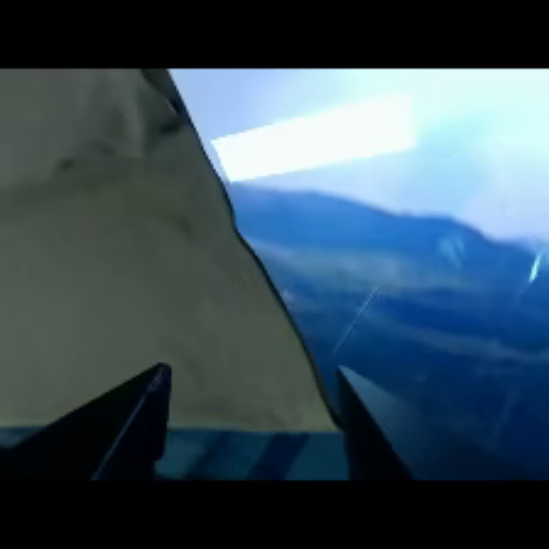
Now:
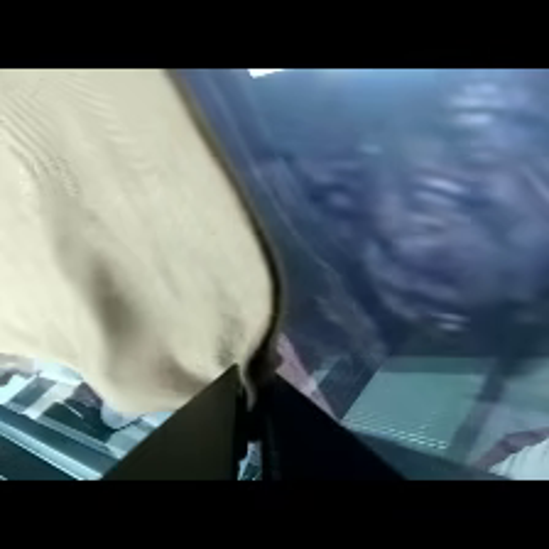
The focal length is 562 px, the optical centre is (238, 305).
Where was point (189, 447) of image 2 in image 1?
on the gripper
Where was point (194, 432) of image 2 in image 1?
on the gripper
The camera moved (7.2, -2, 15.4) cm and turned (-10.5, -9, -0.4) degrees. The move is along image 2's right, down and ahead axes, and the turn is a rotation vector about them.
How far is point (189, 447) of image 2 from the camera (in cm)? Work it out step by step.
Match in image 1: it moves with the camera, so can't triangulate
Depth: about 13.4 cm
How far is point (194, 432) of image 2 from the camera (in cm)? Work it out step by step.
Match in image 1: it moves with the camera, so can't triangulate
Depth: about 14.1 cm
